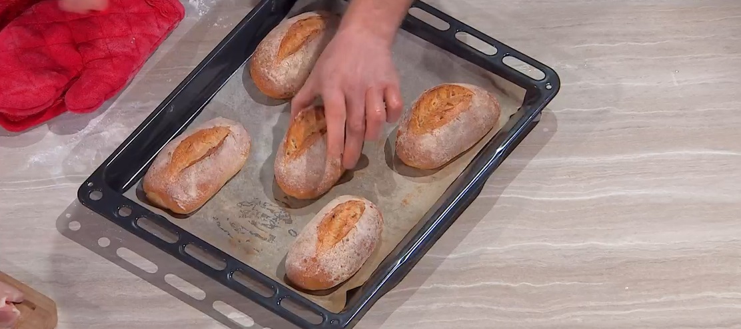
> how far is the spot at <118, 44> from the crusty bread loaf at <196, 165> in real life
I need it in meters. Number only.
0.21
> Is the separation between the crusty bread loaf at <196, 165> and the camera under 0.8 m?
no
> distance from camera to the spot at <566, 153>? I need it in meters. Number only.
1.20
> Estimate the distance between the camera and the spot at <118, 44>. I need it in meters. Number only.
1.25
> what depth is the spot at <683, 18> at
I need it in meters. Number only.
1.27
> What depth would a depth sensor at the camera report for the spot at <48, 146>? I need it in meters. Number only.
1.24
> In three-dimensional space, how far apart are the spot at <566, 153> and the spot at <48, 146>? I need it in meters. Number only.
0.61
